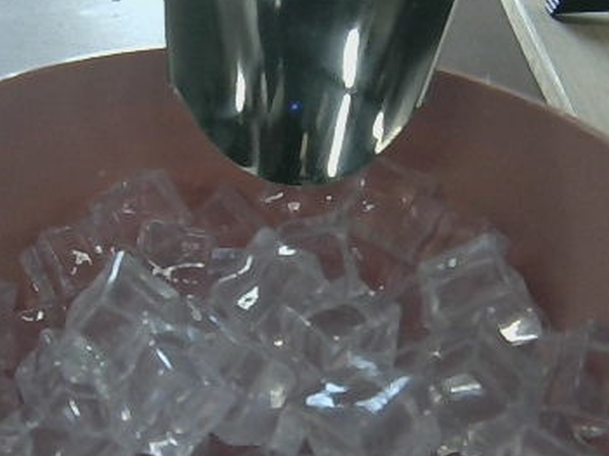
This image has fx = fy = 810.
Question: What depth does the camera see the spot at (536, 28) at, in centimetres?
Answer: 52.0 cm

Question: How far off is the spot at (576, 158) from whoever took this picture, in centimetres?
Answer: 22.9 cm

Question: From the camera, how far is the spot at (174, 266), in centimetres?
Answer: 23.9 cm

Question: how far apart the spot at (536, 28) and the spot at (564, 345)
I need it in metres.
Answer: 0.364 m

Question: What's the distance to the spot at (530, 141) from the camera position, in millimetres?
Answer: 240 mm

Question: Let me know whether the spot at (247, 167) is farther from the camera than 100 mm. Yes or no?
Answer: yes

